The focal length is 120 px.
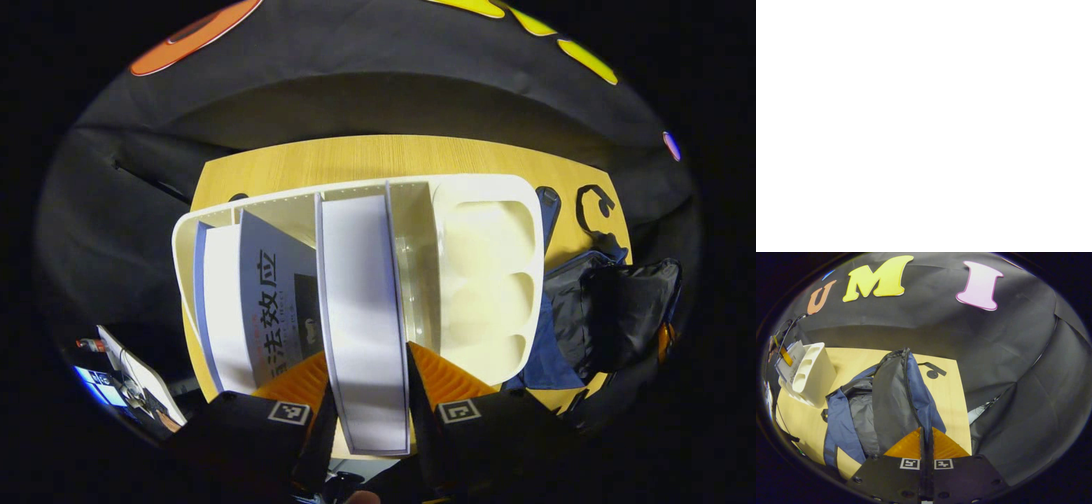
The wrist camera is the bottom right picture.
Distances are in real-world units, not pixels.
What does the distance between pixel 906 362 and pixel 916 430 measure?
105 millimetres

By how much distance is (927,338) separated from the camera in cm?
52.7

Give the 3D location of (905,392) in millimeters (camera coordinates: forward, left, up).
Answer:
(152, 24, -22)

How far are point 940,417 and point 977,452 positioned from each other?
936 mm

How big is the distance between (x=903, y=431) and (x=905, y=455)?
2.62 inches

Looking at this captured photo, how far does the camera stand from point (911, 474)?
47mm

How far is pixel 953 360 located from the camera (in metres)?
0.642

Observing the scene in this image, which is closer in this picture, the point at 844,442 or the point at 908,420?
the point at 908,420

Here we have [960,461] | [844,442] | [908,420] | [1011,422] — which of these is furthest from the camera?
[1011,422]

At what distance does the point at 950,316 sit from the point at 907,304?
184 millimetres

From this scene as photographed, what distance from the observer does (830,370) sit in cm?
39.4

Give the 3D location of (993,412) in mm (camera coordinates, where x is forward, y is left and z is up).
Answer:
(787, -575, -306)

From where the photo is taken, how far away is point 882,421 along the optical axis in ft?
0.556

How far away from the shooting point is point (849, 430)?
0.892ft

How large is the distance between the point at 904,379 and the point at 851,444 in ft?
1.018

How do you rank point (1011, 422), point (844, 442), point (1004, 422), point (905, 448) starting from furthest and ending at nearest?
1. point (1004, 422)
2. point (1011, 422)
3. point (844, 442)
4. point (905, 448)

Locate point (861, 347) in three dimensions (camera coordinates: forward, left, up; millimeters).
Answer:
(612, 382, 225)

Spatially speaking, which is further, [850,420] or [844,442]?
[850,420]

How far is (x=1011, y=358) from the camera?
0.478 m

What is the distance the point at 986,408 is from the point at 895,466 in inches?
44.94

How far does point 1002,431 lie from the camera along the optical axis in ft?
1.963

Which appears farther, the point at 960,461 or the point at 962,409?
the point at 962,409

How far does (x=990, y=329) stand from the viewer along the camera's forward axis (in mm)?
417
